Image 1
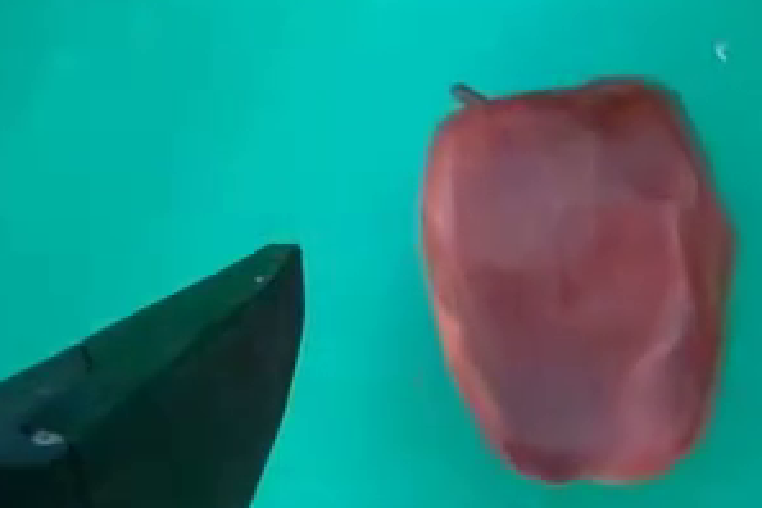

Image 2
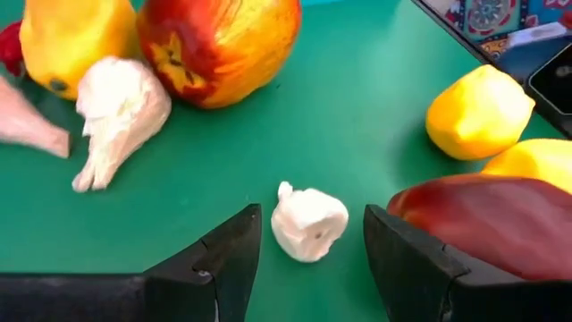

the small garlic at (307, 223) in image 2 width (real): 3.2 cm
